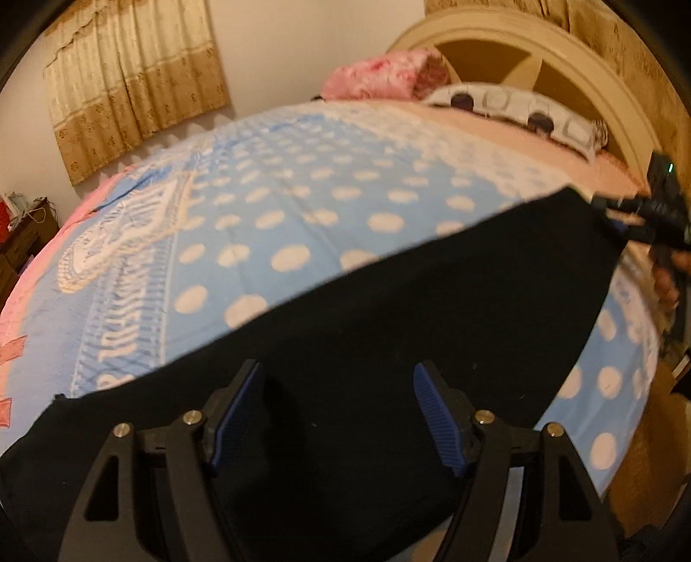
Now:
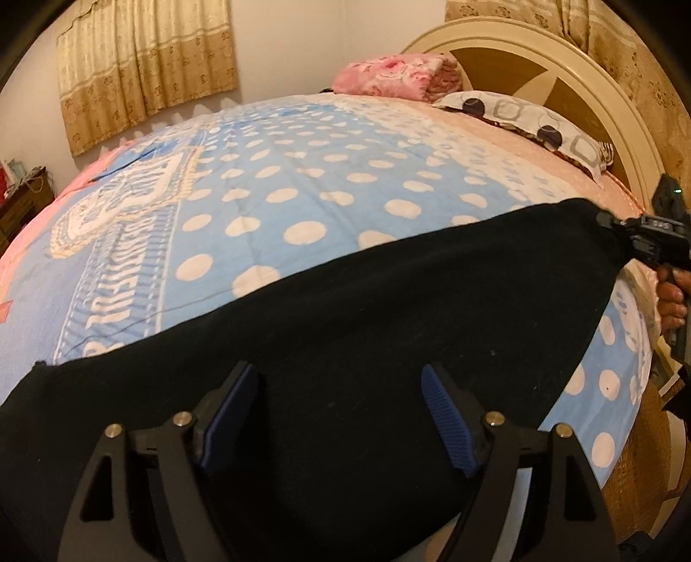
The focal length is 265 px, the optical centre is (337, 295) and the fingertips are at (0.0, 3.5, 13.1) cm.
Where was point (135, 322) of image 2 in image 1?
[142, 355]
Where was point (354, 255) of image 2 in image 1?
[337, 277]
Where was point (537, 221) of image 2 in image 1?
[527, 218]
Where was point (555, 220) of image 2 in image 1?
[546, 214]
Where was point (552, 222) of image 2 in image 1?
[543, 217]
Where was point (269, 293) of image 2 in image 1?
[259, 320]
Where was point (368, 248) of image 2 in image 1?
[350, 269]
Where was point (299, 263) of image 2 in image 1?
[285, 290]
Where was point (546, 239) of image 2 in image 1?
[534, 238]
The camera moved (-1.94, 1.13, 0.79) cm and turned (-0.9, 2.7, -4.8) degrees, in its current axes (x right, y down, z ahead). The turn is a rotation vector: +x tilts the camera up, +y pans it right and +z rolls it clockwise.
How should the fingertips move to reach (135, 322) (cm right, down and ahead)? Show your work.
Match in image 1: (142, 355)
Lens distortion: too large to triangulate
Depth by eye ≈ 14.3 cm
Right of the camera ≈ -13.9 cm
Down from the camera ≈ 1.9 cm
Offset = (right, down, depth) − fingertips = (-13.9, 1.9, 14.3) − (0.0, 3.5, 13.1) = (-13.9, -1.6, 1.2) cm
Between the fingers? no
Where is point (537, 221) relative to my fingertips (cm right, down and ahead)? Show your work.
Match in image 1: (527, 218)
Lens distortion: too large to triangulate
Depth by eye ≈ 18.6 cm
Right of the camera ≈ 18.6 cm
Down from the camera ≈ -6.9 cm
Offset = (right, down, depth) − fingertips = (18.6, -6.9, 18.6) − (0.0, 3.5, 13.1) = (18.6, -10.4, 5.5) cm
Between the fingers? no
